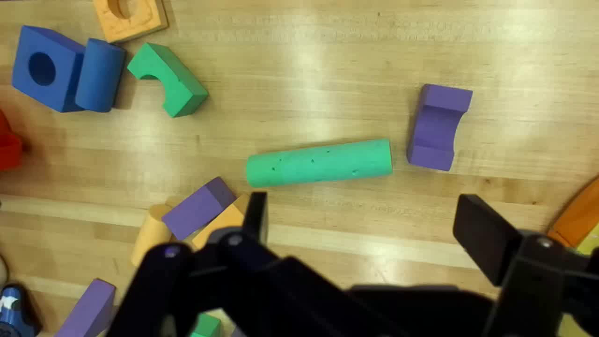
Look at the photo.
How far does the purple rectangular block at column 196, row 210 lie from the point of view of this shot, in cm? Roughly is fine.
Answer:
Around 40cm.
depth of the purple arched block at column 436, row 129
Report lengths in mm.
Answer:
Depth: 330mm.
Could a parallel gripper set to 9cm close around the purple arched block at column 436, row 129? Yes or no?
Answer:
yes
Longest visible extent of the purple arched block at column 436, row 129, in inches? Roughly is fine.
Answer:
Probably 3in.
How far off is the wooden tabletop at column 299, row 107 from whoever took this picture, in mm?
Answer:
Somewhere near 378mm.
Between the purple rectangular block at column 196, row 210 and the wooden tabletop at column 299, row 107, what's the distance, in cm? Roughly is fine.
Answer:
Around 17cm.
